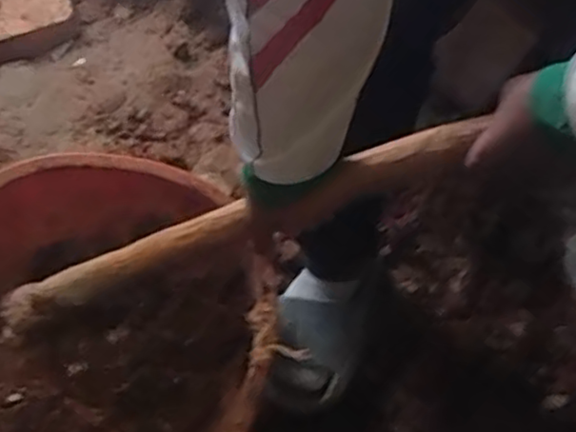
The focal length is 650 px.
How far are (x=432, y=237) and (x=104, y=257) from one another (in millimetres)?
457

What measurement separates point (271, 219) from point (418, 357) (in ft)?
1.100

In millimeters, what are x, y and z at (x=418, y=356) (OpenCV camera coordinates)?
(163, 175, 790)

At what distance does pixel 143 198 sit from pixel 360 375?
1.149 ft

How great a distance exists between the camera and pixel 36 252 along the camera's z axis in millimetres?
843

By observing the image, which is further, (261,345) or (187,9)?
(187,9)

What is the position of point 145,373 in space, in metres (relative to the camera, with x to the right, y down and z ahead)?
(-0.162, 0.180, 0.730)

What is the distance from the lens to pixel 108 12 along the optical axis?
1.182 m

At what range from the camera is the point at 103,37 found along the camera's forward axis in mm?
1140

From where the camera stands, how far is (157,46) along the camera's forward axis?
1118mm

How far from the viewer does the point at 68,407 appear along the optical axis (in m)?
0.626

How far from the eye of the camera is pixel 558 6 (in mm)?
1129

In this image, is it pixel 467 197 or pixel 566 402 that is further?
pixel 467 197

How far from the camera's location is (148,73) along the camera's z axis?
1087 millimetres

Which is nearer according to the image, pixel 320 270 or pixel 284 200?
pixel 284 200

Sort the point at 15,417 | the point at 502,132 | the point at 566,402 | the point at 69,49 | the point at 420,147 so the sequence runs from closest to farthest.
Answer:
the point at 502,132
the point at 420,147
the point at 15,417
the point at 566,402
the point at 69,49

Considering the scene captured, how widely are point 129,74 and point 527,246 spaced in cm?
67.8

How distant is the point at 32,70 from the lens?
1086mm

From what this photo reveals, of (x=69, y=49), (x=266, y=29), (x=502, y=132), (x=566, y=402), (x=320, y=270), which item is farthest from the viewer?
(x=69, y=49)

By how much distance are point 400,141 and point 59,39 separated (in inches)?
31.21

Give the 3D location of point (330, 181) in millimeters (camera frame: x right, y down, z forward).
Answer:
(37, -29, 558)

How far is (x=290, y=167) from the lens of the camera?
1.672 ft

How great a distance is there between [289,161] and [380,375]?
0.391 m
